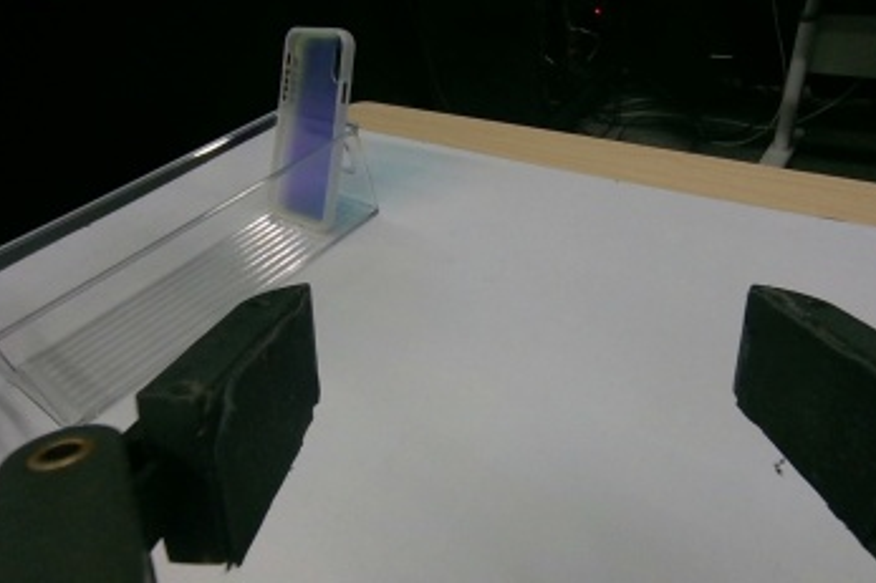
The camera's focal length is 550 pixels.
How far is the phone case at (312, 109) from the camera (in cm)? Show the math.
Actual size: about 14.6 cm
Edges: (301, 224), (321, 28)
Size in the image = sqrt((321 - 301)^2 + (224 - 28)^2) = 197 px
Distance = focal length * actual size / size in the image = 550 * 14.6 / 197 = 40.8 cm
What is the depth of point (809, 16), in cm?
131.9
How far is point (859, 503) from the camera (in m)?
0.067
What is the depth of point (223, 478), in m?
0.066
